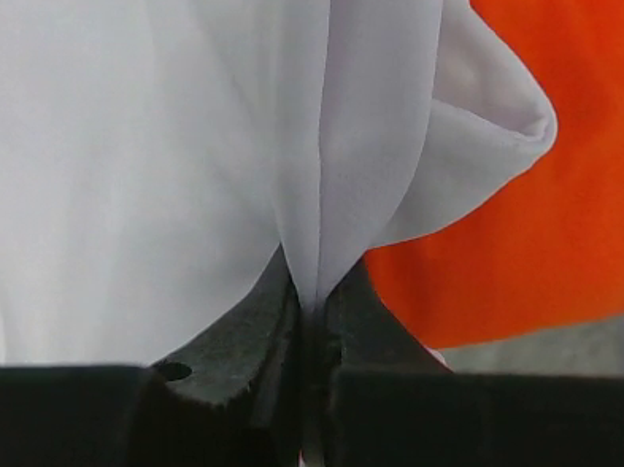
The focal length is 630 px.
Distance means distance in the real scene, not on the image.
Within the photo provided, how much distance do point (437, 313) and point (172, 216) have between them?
0.414 feet

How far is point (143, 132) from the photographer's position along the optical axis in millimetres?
213

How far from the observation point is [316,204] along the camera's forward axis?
128mm

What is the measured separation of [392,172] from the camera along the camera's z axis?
0.456 feet

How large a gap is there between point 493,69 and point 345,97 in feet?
0.215

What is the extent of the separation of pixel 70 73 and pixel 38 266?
0.070 metres

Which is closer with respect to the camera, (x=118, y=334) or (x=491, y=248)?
(x=118, y=334)

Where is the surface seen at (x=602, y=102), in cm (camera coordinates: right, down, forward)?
(13.6, -6.1, 28.0)

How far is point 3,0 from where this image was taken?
0.213 meters

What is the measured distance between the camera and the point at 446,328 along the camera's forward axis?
280 millimetres

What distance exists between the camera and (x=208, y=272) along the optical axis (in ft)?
0.667

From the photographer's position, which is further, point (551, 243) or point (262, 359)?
point (551, 243)

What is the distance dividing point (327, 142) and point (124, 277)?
0.385 ft

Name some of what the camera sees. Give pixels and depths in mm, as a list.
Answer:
- white t-shirt (61,88): 221 mm
- orange-red t-shirt (585,119): 279 mm

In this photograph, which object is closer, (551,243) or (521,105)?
(521,105)

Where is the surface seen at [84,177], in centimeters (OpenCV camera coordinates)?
(-8.1, -2.0, 22.5)

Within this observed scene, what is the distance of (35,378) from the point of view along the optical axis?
0.035 metres

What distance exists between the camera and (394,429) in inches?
1.28
